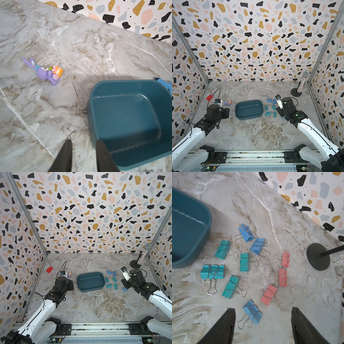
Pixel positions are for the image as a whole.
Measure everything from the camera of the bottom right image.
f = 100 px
the point at (188, 200) camera distance (centimeters) = 24
the black round stand near (318, 256) depth value (centimeters) = 37
the blue clip near (252, 314) z distance from camera (centimeters) = 24
the point at (256, 295) camera depth (centimeters) = 28
